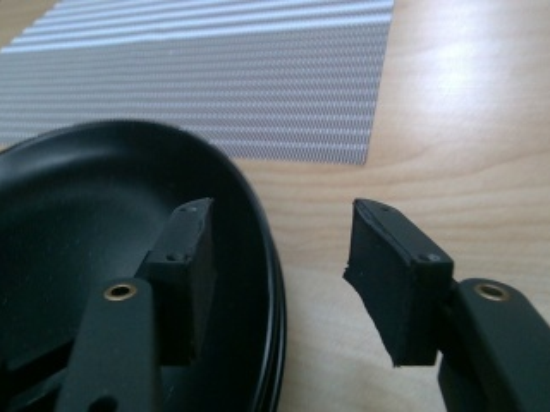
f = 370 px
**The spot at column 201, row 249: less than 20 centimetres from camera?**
yes

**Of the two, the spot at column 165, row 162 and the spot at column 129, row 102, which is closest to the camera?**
the spot at column 165, row 162

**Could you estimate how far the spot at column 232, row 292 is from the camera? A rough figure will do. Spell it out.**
thirteen centimetres

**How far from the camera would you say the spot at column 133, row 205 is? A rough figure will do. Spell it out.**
nineteen centimetres

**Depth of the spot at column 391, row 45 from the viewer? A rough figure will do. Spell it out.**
twenty-seven centimetres

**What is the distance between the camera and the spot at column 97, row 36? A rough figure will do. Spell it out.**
forty centimetres

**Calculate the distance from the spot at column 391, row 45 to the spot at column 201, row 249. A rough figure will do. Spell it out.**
twenty-five centimetres

